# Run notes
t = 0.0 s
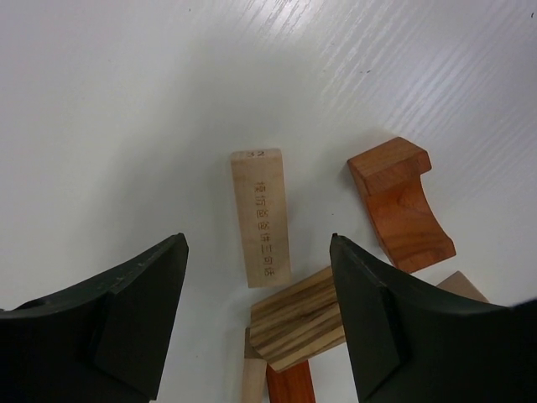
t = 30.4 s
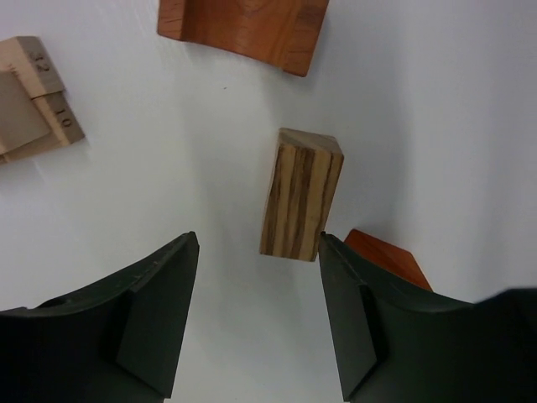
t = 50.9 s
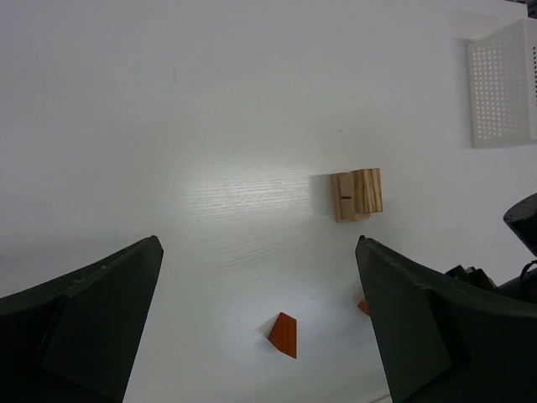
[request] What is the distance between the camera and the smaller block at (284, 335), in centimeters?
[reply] 44.5 cm.
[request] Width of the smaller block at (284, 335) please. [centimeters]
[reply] 3.9 cm.
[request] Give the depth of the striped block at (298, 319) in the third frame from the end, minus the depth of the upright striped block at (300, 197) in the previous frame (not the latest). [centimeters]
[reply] 2.3 cm.
